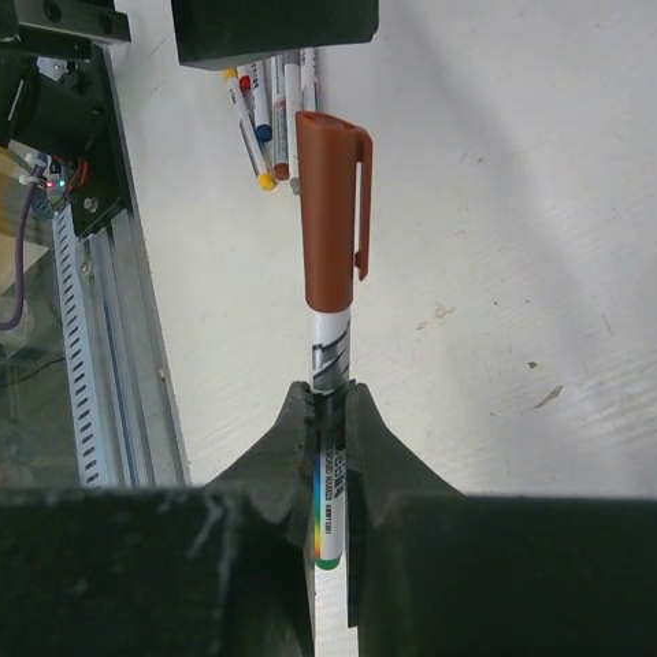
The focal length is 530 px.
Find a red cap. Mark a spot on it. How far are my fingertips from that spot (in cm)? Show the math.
Where the fingertips would meet: pixel (333, 395), depth ~ 14.9 cm
Red cap: pixel (331, 144), depth ~ 10.0 cm
Ahead = object depth - fingertip depth = 10.0 - 14.9 = -4.9 cm
Right of the fingertips ~ 0.0 cm
Down from the fingertips ~ -5.3 cm
Total distance = sqrt(ahead**2 + right**2 + down**2) = sqrt((-4.9)**2 + 0.0**2 + (-5.3)**2) = 7.2 cm
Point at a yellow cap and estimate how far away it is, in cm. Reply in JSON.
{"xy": [268, 184], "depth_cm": 35.0}
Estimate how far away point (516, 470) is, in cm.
24.2
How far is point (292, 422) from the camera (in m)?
0.111
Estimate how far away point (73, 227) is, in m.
0.493
